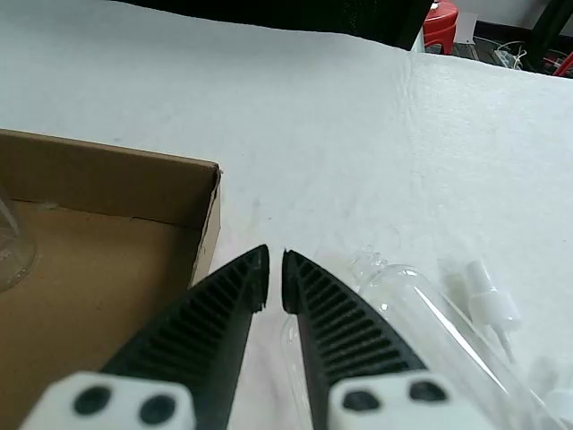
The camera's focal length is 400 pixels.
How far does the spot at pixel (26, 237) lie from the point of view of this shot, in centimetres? approximately 23.3 cm
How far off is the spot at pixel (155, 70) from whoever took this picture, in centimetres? approximately 36.3 cm
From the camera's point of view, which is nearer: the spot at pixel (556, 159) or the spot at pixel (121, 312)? the spot at pixel (121, 312)
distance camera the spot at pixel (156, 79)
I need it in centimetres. approximately 35.4 cm
